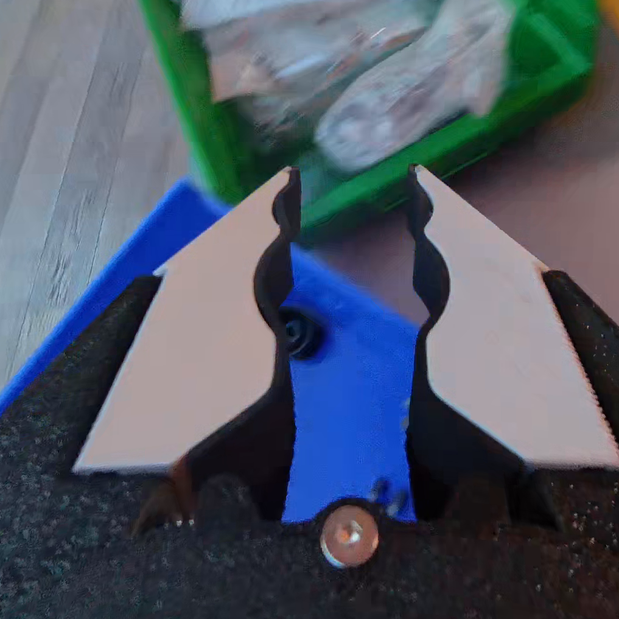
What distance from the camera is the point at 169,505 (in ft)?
0.222

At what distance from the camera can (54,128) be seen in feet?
4.804

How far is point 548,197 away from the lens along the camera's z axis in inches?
10.87

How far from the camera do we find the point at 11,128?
152.7 centimetres

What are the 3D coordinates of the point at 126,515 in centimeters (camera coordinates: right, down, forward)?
(-2.1, 2.3, 6.5)

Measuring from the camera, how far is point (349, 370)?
0.292 m

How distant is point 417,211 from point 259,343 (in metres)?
0.063

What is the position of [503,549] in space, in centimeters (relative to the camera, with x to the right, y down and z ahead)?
(2.1, 2.4, 5.4)

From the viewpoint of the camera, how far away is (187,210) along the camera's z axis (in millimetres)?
248

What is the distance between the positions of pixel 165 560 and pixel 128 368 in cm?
3.2

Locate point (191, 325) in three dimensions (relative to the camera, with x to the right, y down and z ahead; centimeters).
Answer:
(-1.9, 0.2, 8.8)

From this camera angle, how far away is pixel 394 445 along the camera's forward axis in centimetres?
27.4

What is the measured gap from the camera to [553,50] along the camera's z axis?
0.242 m

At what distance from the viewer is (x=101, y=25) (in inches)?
59.83
